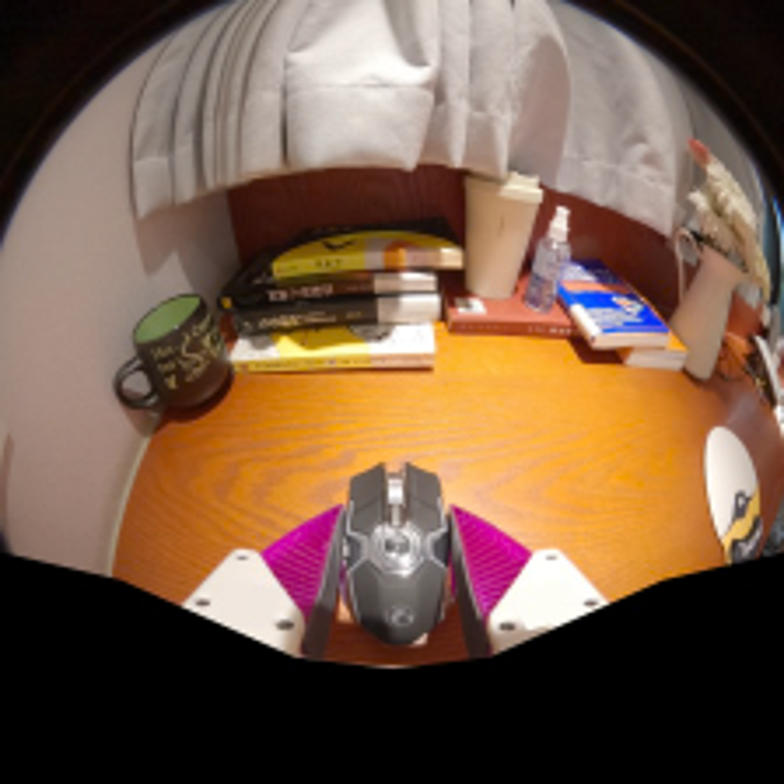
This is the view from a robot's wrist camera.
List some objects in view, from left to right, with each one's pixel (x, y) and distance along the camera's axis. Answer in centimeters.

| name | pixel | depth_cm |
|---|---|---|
| black mug | [180, 344] | 21.0 |
| book | [253, 288] | 30.1 |
| book | [334, 348] | 29.3 |
| book | [411, 306] | 29.7 |
| book | [432, 243] | 30.7 |
| book | [467, 313] | 33.8 |
| white tumbler | [498, 211] | 27.1 |
| clear spray bottle | [551, 253] | 28.8 |
| book | [596, 299] | 32.7 |

